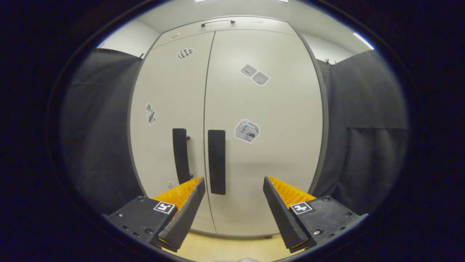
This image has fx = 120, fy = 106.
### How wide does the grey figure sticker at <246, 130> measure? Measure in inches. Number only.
1.8

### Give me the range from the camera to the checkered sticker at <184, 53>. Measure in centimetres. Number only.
22.0

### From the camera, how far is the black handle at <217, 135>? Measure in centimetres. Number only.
20.3

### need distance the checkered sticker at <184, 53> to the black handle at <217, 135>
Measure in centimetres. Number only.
26.7

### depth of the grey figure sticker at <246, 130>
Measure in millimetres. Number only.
222

